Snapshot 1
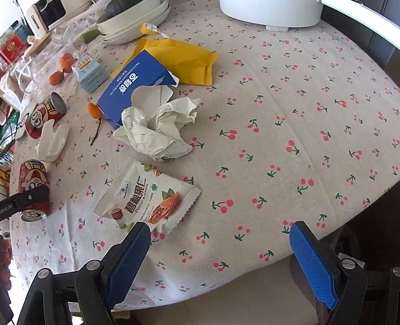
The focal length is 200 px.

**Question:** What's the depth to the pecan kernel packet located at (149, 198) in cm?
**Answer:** 19.8

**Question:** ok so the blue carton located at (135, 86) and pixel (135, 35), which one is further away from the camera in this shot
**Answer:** pixel (135, 35)

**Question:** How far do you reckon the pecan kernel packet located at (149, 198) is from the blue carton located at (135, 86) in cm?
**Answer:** 13.1

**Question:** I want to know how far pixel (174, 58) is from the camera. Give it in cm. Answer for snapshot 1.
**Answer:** 23.2

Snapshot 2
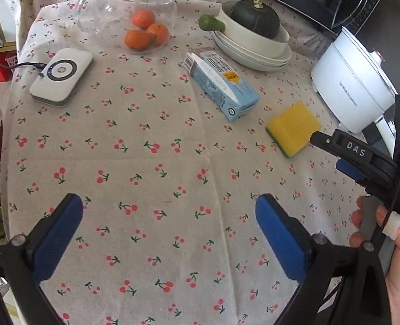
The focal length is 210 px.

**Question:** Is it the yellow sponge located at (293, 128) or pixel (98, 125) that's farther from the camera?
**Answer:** yellow sponge located at (293, 128)

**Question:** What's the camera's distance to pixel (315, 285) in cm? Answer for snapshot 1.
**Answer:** 6.5

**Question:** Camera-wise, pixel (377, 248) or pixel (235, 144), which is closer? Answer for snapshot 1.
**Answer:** pixel (235, 144)

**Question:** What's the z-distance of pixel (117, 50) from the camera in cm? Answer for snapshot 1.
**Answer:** 35.5

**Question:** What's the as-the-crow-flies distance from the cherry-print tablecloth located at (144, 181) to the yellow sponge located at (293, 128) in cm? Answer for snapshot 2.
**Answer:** 22.4

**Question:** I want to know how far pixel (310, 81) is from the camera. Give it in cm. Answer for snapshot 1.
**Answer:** 21.8

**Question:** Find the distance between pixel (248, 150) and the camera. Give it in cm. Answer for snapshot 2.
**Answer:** 27.5

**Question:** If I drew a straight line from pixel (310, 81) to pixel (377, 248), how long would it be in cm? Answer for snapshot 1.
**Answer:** 38.7

